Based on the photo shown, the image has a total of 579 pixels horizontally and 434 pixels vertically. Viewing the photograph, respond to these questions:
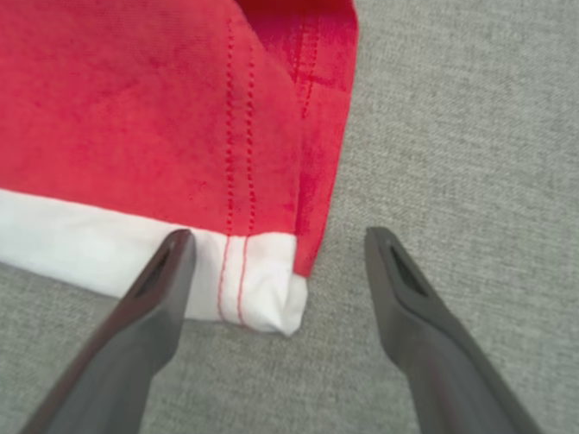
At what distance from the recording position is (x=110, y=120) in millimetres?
105

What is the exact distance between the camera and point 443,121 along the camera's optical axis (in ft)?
0.407

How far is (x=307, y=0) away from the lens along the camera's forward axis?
11.9 centimetres

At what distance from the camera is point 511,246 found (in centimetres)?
11.3

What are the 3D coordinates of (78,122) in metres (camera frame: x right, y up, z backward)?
(-0.054, 0.024, -0.105)

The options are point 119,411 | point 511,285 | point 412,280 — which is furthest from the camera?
point 511,285

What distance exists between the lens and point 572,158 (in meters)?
0.124

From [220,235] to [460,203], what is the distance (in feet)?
0.210

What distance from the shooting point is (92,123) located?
0.105 metres

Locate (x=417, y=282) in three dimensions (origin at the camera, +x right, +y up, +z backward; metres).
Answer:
(0.026, -0.013, -0.088)

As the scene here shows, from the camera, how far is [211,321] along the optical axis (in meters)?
0.102

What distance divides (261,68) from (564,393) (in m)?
0.105

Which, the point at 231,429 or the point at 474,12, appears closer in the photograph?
the point at 231,429

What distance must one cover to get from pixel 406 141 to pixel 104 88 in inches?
3.25

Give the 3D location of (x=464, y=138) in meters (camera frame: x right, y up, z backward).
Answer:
(0.049, 0.022, -0.123)

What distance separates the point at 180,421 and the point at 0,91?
94mm

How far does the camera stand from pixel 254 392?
0.325 feet

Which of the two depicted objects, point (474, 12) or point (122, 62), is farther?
point (474, 12)

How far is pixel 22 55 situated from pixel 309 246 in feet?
0.297

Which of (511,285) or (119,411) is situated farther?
(511,285)

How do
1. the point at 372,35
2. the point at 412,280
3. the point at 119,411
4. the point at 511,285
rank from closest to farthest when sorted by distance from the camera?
the point at 119,411, the point at 412,280, the point at 511,285, the point at 372,35

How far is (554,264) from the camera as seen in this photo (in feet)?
0.370

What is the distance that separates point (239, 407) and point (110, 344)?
0.131ft
